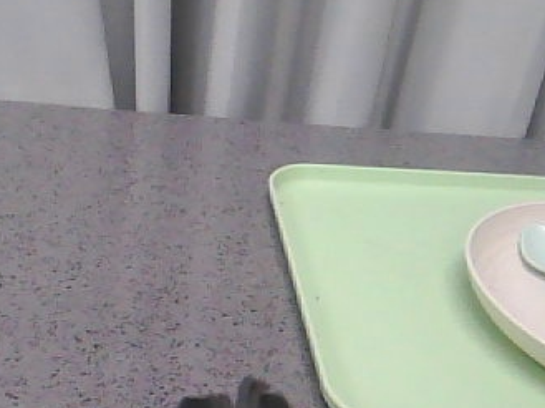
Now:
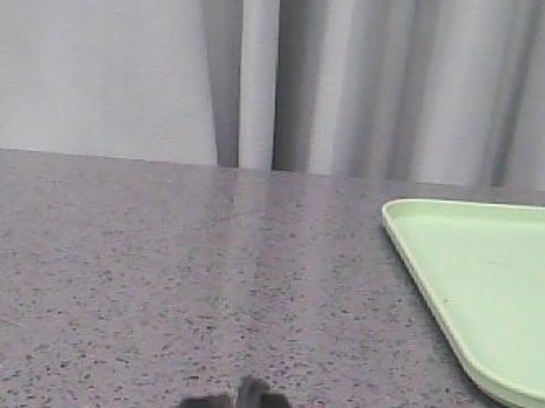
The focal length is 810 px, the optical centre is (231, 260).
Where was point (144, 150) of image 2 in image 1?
[38, 89]
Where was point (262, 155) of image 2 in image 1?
[159, 93]
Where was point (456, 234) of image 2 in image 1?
[338, 202]
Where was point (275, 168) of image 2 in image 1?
[172, 110]
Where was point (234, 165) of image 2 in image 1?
[131, 106]
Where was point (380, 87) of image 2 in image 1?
[276, 24]
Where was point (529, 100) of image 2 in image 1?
[421, 39]
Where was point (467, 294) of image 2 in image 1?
[339, 286]
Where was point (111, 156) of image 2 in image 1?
[3, 96]
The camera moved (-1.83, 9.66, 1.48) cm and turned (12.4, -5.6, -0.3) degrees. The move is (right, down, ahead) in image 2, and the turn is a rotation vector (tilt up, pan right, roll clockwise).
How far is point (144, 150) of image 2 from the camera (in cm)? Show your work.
In image 1: (38, 89)
Lens distortion: small
Corrected for the turn = (38, 89) rotated by (-12.4, 5.6, 0.3) degrees = (124, 268)
Shift in y = 268 - 150 = 118 px
Pixels from centre = 268 - 260 = 8 px
Depth = (focal length * move down - pixels from centre * move ahead) / shift = (810 * 9.66 - 8 * 1.48) / 118 = (7824.6 - 11.84) / 118 = 7812.76 / 118 = 66.2 cm
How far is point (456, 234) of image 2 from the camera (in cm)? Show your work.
In image 1: (338, 202)
Lens distortion: small
Corrected for the turn = (338, 202) rotated by (-12.4, 5.6, 0.3) degrees = (421, 380)
Shift in y = 380 - 234 = 146 px
Pixels from centre = 380 - 260 = 120 px
Depth = (focal length * move down - pixels from centre * move ahead) / shift = (810 * 9.66 - 120 * 1.48) / 146 = (7824.6 - 177.6) / 146 = 7647 / 146 = 52.4 cm
